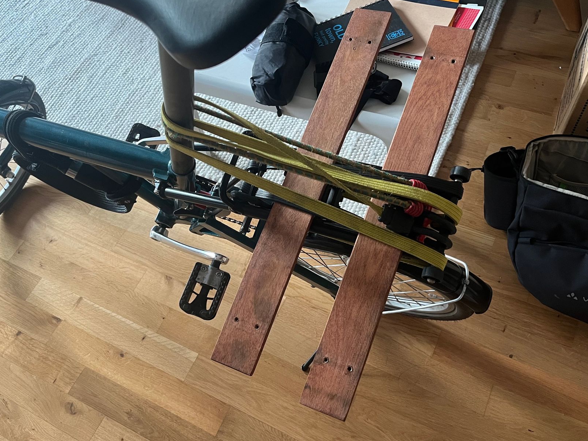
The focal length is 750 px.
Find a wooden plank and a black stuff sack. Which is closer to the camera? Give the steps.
Wooden plank: at (361, 270), depth ≈ 101.5 cm
Black stuff sack: at (283, 56), depth ≈ 138.5 cm
Depths: 101.5 < 138.5
Closer: wooden plank
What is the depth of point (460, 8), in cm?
146.4
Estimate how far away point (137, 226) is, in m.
1.758
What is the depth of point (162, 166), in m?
1.149
